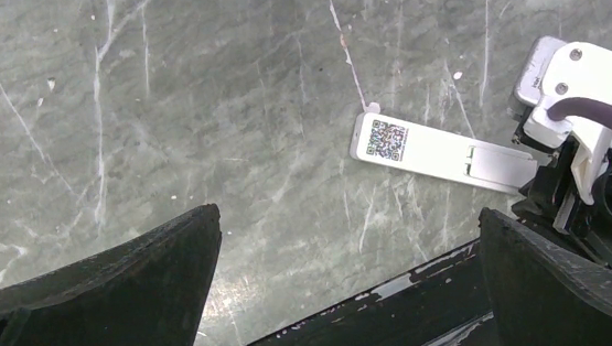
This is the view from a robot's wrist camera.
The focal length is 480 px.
<question>Guess how far the remote control at <441, 153> is from the lens. Answer in cm. Roughly is fine.</question>
<answer>35cm</answer>
<question>I'd like to know which is nearer the camera: the surface at <596, 174> or the surface at <182, 234>.</question>
<answer>the surface at <182, 234></answer>
<question>Find the distance between the surface at <66, 327> and the camera. Answer in cm. Roughly is fine.</question>
<answer>8cm</answer>
<question>how far the surface at <185, 300> from the remote control at <441, 153>
Answer in cm. Roughly is fine.</question>
<answer>26cm</answer>
<question>Give me the range from the camera to the surface at <229, 343>. Answer in cm. Roughly is fine.</question>
<answer>35cm</answer>
